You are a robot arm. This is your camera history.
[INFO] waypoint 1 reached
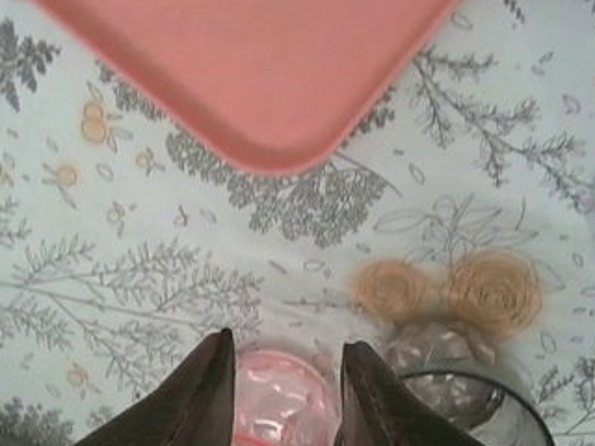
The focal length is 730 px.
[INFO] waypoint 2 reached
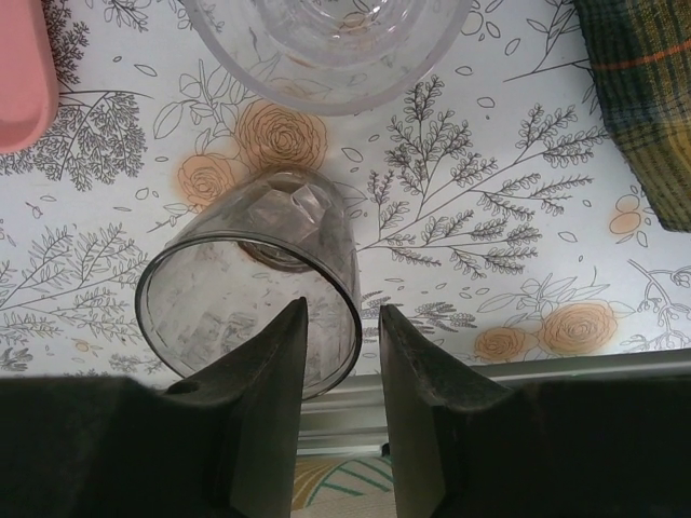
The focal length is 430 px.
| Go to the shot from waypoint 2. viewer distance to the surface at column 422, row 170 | 18.3 cm |
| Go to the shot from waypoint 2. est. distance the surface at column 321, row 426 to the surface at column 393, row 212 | 16.7 cm |
